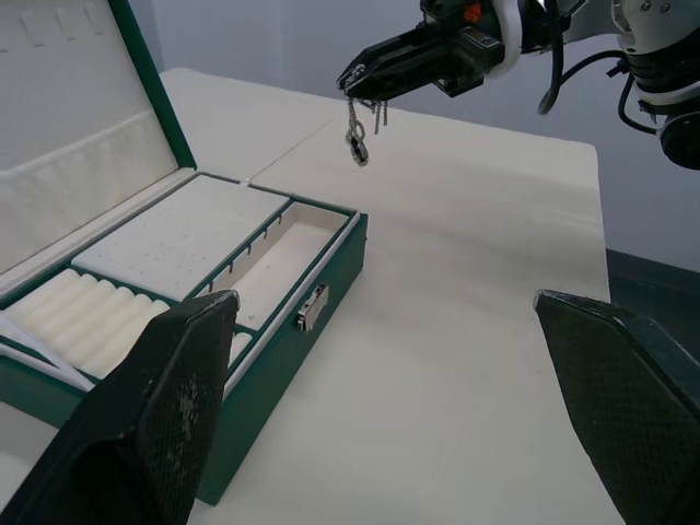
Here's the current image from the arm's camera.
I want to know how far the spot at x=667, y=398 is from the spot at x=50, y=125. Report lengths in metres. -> 0.361 metres
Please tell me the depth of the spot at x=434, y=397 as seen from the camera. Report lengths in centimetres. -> 28.5 centimetres
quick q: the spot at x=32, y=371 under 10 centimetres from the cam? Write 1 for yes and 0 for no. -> 0
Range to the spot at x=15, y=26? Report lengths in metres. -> 0.269 metres
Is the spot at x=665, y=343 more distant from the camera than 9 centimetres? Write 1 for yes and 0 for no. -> 0
